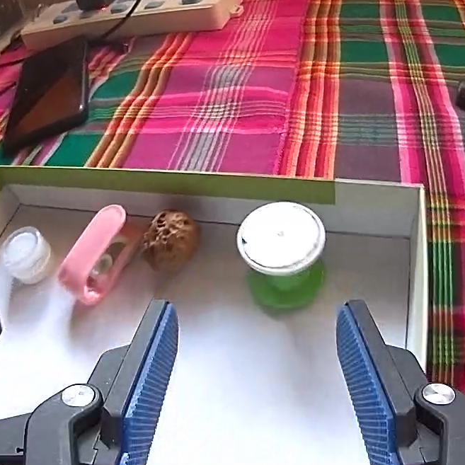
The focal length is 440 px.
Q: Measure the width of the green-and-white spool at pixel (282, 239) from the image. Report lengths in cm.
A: About 3.0 centimetres.
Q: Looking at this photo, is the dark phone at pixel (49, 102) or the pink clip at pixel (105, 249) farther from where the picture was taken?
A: The dark phone.
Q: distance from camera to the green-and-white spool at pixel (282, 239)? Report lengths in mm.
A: About 167 millimetres.
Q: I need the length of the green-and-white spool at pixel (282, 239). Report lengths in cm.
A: About 4.5 centimetres.
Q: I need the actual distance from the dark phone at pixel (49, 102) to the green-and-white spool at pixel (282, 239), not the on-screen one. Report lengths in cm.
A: About 25.4 centimetres.
